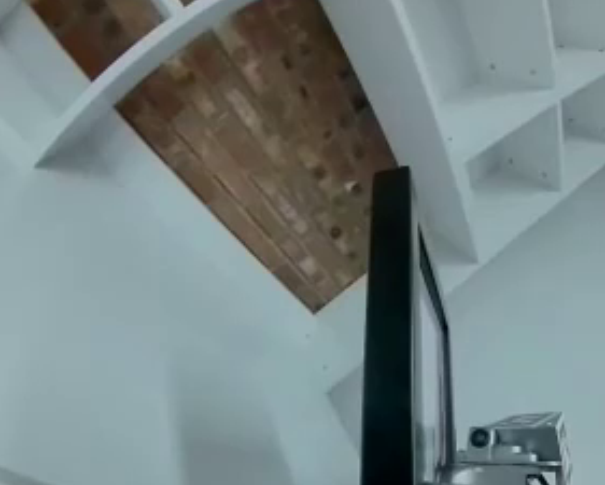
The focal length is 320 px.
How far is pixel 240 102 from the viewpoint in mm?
729

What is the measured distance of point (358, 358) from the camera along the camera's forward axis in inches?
29.70

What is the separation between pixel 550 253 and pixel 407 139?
29.20 inches

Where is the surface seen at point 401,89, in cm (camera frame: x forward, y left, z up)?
(58.4, -16.7, 29.0)

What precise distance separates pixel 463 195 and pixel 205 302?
21.07 inches

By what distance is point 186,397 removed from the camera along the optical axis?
0.337 metres

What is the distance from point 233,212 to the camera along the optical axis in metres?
0.824

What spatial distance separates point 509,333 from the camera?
85.1cm

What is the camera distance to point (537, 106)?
56.5cm

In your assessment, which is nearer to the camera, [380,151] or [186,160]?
[186,160]

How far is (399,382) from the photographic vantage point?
0.304ft

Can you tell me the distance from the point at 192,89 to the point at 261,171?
23.1cm

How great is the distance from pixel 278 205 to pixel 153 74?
400mm

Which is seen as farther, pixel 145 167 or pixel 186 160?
pixel 186 160

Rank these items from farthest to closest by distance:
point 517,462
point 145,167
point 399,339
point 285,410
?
1. point 145,167
2. point 285,410
3. point 517,462
4. point 399,339

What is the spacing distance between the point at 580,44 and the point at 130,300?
115.5cm

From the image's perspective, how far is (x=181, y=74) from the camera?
670 millimetres

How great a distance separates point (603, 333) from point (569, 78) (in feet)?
2.346

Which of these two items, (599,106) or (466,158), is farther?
(599,106)

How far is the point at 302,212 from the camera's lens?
88.1 cm

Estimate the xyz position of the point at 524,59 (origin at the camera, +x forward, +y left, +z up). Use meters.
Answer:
(0.609, -0.457, 0.447)

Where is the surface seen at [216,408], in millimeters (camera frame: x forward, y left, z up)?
(362, 111, -188)

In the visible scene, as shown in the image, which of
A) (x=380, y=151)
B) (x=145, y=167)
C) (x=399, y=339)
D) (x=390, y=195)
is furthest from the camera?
(x=380, y=151)
